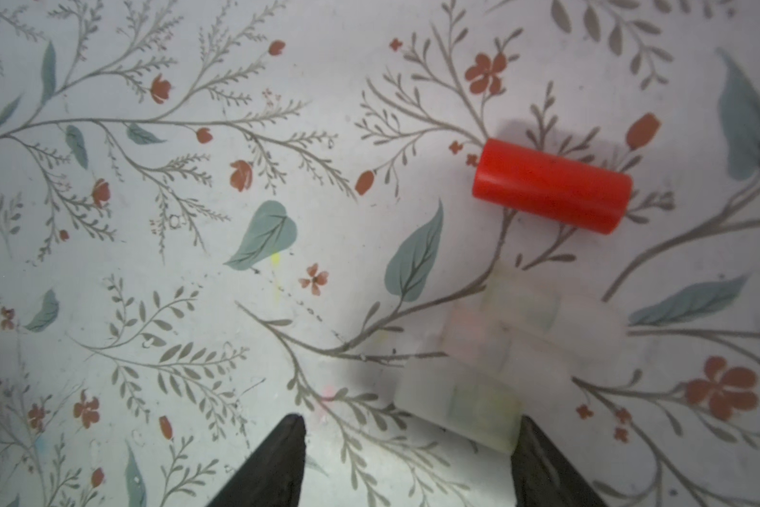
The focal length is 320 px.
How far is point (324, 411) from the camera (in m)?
0.117
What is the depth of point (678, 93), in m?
0.089
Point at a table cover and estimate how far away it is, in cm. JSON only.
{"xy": [150, 294], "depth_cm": 13.9}
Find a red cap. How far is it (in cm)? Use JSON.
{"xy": [551, 192], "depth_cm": 8.5}
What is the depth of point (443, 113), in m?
0.106
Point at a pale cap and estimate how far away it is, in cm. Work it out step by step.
Pixel: (457, 403)
Opposite edges: (448, 430), (475, 370)
Span in pixels = √((475 - 448)² + (430 - 370)²) = 66 px
Actual span ≈ 2.1 cm
Depth = focal length × actual span / span in pixels = 320 × 2.1 / 66 = 10.2 cm
